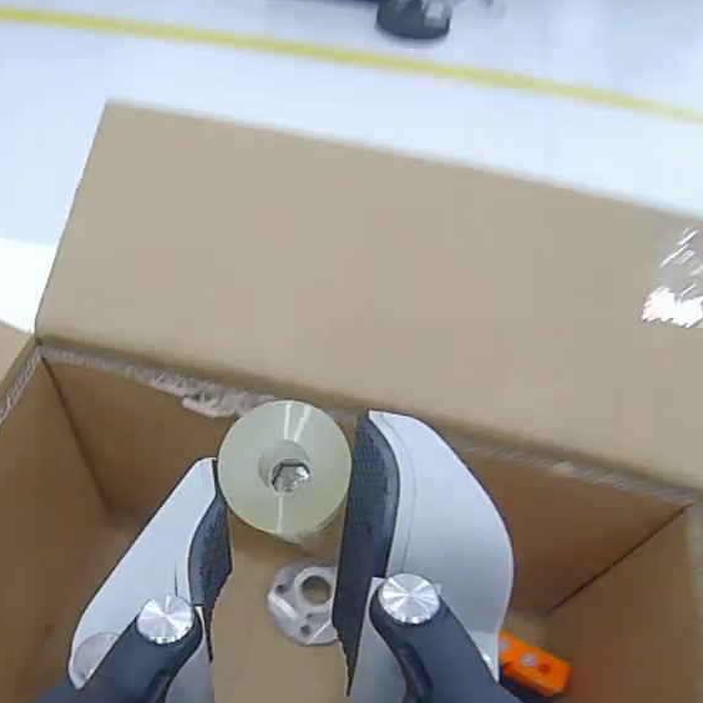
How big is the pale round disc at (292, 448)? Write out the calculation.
Actual size ≈ 2.7 cm
Opposite edges: (259, 529), (310, 405)
Size in the image = √((310 − 259)² + (529 − 405)²) = 134 px
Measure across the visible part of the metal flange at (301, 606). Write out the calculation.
Actual size ≈ 4.9 cm
Opposite edges: (301, 561), (301, 645)
Size in the image = 645 − 561 = 84 px
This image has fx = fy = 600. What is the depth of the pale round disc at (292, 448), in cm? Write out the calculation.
Depth = focal length × actual size / size in the image = 600 × 2.7 / 134 = 12.1 cm
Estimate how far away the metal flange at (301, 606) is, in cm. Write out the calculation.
Depth = focal length × actual size / size in the image = 600 × 4.9 / 84 = 35.0 cm
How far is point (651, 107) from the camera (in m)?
1.64
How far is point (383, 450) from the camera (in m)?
0.11
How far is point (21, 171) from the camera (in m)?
1.48
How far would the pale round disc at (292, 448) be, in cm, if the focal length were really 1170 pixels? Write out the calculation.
Depth = focal length × actual size / size in the image = 1170 × 2.7 / 134 = 23.6 cm
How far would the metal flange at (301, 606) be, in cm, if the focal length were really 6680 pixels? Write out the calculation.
Depth = focal length × actual size / size in the image = 6680 × 4.9 / 84 = 389.7 cm
